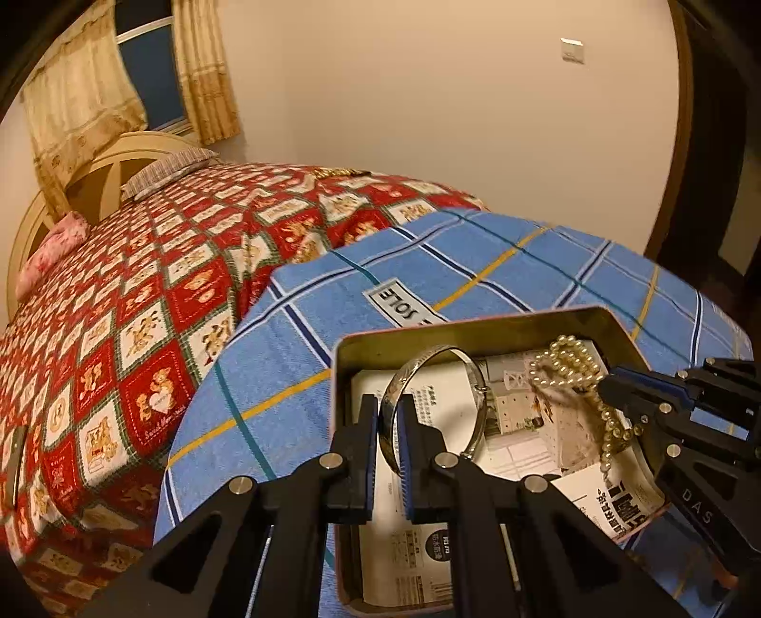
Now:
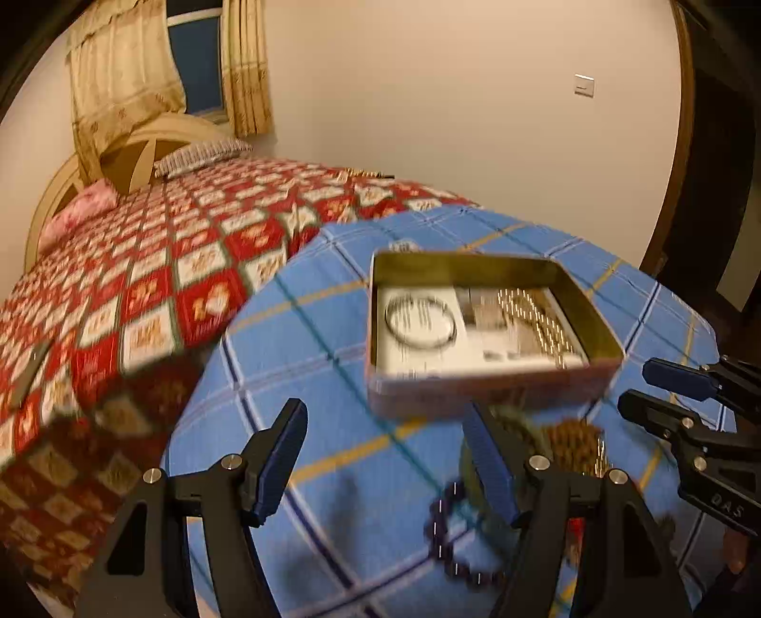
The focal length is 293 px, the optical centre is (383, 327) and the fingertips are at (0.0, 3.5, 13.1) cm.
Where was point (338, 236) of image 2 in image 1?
[293, 292]
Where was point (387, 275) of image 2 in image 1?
[363, 360]
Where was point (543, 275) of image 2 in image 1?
[584, 326]
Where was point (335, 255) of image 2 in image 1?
[290, 324]
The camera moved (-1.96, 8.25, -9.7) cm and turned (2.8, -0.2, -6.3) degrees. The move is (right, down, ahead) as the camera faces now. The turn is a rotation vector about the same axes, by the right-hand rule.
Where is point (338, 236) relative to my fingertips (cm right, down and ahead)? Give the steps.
Match in image 1: (293, 292)
Lens distortion: small
Corrected for the turn = (293, 292) rotated by (-2.8, 0.2, 6.3) degrees = (298, 297)
Disparity in y = 297 − 236 = 61 px
Pixels from centre = 297 − 327 = -30 px
Depth = (focal length × move down − pixels from centre × move ahead) / disparity = (293 × 8.25 − (-30) × (-9.7)) / 61 = (2417.25 − 291) / 61 = 2126.25 / 61 = 34.9 cm
Right of the camera ≈ -5.5 cm
Down from the camera ≈ -11.3 cm
From the fingertips = (right, down, depth) − fingertips = (-5.5, -11.3, 34.9) − (0.0, 3.5, 13.1) = (-5.5, -14.8, 21.8) cm
If I closed now, would that point be between the fingertips? no
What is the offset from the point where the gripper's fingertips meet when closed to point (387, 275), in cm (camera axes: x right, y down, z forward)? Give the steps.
Match in image 1: (363, 360)
Lens distortion: small
Corrected for the turn = (363, 360) rotated by (-2.8, 0.2, 6.3) degrees = (360, 372)
Disparity in y = 372 − 275 = 97 px
Pixels from centre = 372 − 327 = 45 px
Depth = (focal length × move down − pixels from centre × move ahead) / disparity = (293 × 8.25 − 45 × (-9.7)) / 97 = (2417.25 − (-436.5)) / 97 = 2853.75 / 97 = 29.4 cm
Right of the camera = (x − centre x) × depth / focal length = (387 − 383) × 29.4 / 293 = 0.4 cm
Down from the camera = (y − centre y) × depth / focal length = (275 − 327) × 29.4 / 293 = -5.2 cm
From the fingertips = (right, down, depth) − fingertips = (0.4, -5.2, 29.4) − (0.0, 3.5, 13.1) = (0.4, -8.7, 16.3) cm
If I closed now, would that point be between the fingertips? no
